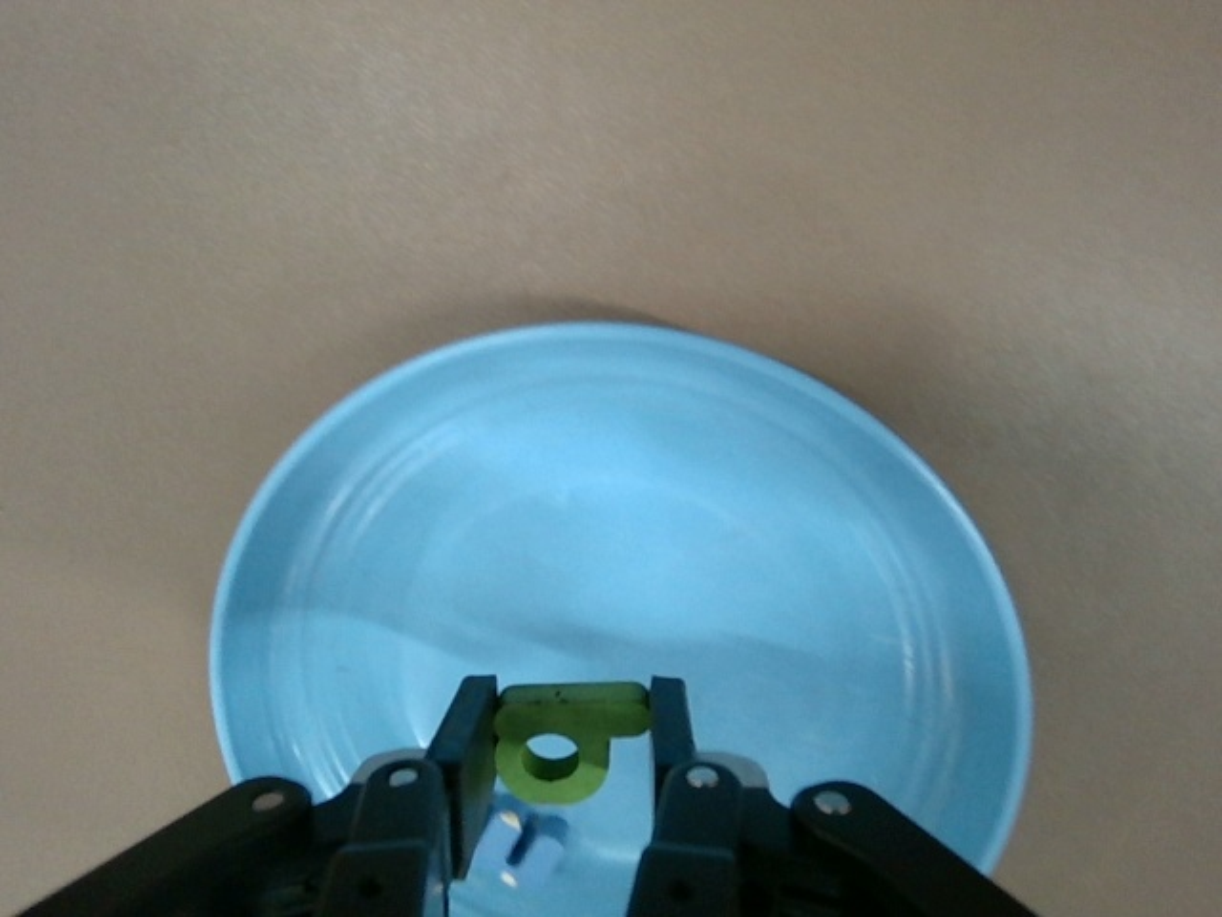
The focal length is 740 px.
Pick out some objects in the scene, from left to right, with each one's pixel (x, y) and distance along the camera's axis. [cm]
1. blue plastic part: [522, 847]; 21.2 cm
2. blue plate: [571, 501]; 18.5 cm

